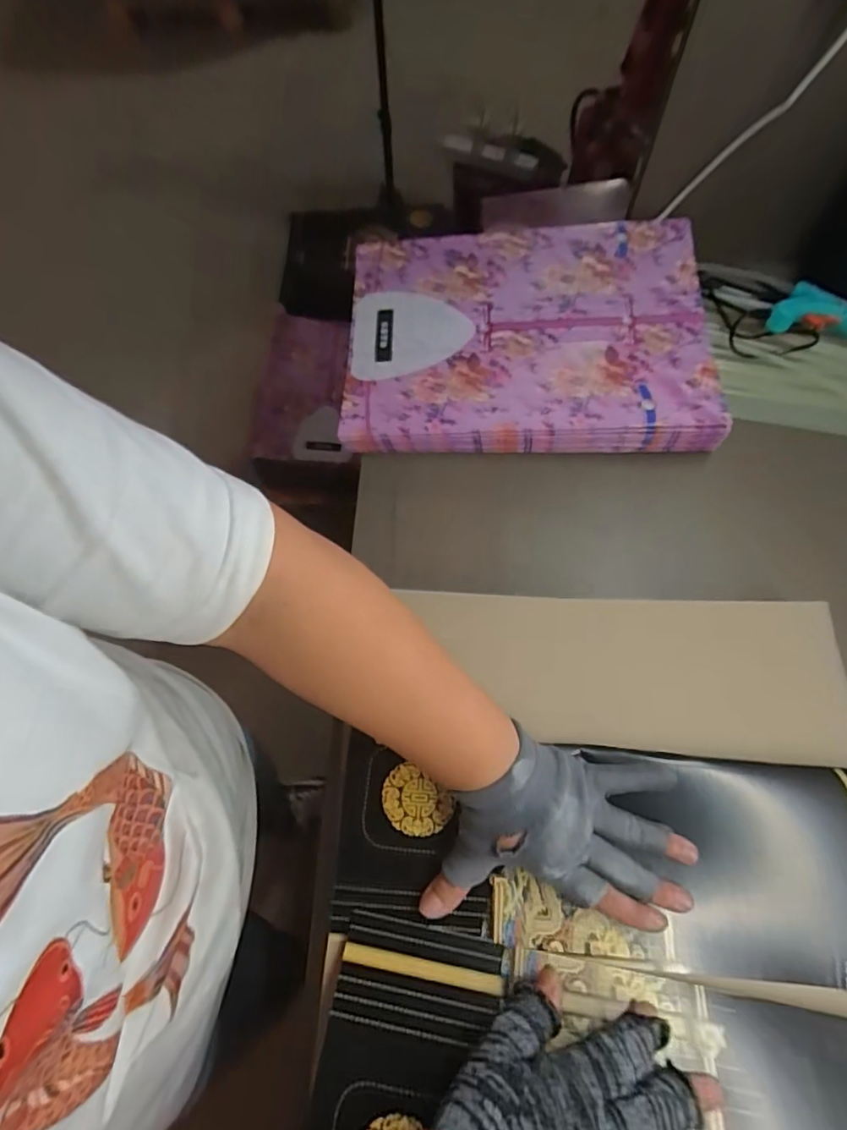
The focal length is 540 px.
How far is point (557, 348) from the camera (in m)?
0.582
